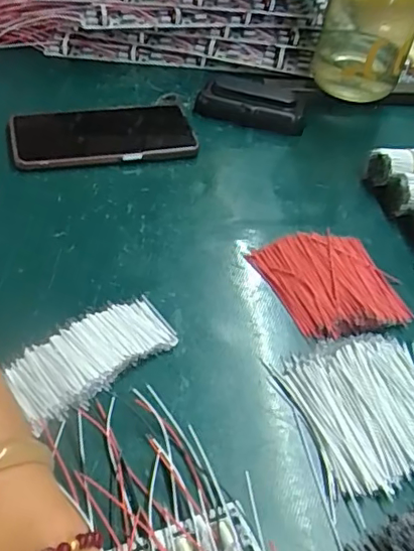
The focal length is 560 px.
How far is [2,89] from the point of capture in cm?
54.7

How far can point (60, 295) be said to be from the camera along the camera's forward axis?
1.277 feet

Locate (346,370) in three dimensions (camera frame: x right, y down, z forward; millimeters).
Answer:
(87, 59, 358)

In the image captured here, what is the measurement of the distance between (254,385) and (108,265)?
0.138 m

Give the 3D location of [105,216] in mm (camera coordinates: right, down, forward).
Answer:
(-81, -47, 446)

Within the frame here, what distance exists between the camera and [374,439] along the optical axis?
335 millimetres

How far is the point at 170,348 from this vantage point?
36.9 centimetres

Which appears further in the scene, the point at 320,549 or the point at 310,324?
the point at 310,324

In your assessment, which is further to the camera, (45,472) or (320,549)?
(320,549)

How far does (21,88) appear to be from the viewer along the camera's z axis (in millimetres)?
563

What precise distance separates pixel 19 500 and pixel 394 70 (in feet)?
1.644

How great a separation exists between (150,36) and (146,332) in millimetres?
370

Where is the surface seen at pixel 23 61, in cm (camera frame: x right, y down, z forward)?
(-19.7, -22.9, 59.6)

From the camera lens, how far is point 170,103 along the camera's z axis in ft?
1.877

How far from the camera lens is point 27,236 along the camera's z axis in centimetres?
42.3

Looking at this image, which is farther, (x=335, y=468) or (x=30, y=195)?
(x=30, y=195)

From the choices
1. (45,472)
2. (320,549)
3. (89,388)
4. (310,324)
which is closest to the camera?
(45,472)

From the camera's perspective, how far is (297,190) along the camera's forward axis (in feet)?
1.628

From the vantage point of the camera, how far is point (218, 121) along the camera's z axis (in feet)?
1.798

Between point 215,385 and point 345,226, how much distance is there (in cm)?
19.5

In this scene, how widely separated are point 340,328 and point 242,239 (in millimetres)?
106

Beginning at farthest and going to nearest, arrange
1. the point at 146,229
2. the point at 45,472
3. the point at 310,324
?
the point at 146,229, the point at 310,324, the point at 45,472

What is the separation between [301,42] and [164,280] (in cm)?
34.4
